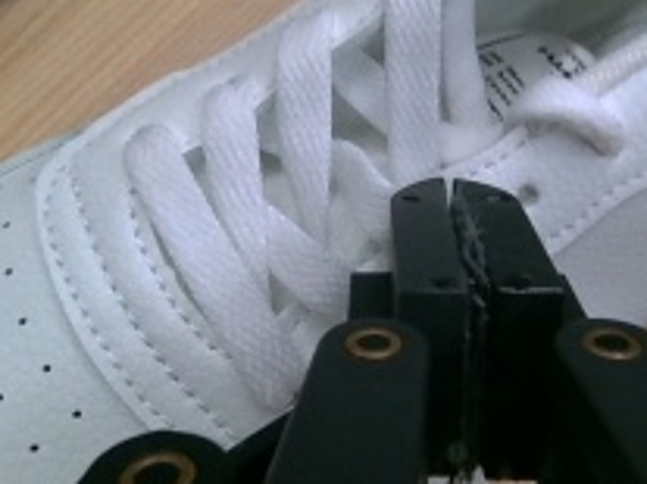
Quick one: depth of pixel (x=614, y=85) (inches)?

~4 inches

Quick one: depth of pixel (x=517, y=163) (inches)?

~4 inches

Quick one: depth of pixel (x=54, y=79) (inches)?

~7 inches

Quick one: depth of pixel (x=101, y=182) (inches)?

~4 inches

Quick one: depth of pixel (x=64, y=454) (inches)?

~4 inches

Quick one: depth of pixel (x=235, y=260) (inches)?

~4 inches

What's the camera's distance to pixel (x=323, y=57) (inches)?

~4 inches

